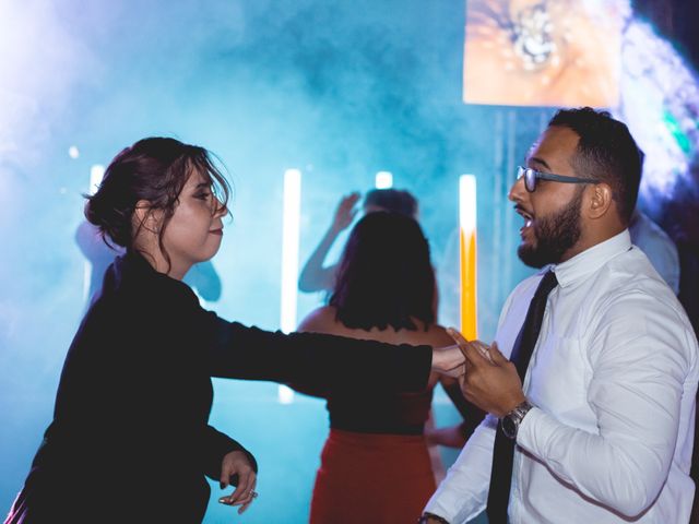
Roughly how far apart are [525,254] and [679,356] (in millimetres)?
481

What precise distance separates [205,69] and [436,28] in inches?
62.6

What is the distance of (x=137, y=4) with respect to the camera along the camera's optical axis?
452cm

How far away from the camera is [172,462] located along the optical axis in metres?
1.54

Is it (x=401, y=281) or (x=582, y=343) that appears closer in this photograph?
(x=582, y=343)

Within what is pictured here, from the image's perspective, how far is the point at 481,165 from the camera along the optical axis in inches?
216

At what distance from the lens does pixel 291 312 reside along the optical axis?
422cm

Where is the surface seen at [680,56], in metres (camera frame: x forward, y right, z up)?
(4.70, 2.04, 1.27)

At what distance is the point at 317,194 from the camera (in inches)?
202

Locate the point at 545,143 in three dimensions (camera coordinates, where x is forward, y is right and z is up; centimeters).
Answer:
(174, 45, 27)

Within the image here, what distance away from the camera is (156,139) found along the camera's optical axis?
1755 mm

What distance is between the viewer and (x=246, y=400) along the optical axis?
15.5 ft

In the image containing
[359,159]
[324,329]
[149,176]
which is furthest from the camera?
[359,159]

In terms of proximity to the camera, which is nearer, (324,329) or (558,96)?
(324,329)

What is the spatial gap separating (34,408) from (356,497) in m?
2.50

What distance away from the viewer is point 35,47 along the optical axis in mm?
4188

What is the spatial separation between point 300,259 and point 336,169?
0.65m

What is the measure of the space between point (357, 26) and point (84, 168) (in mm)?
1968

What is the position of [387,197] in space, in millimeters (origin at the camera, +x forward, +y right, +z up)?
(4094, 202, 348)

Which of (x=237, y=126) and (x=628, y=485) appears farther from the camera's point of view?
(x=237, y=126)

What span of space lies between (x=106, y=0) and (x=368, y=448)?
317cm

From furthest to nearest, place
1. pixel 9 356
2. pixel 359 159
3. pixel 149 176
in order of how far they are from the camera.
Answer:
pixel 359 159 > pixel 9 356 > pixel 149 176

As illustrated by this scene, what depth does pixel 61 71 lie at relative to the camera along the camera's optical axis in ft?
14.1
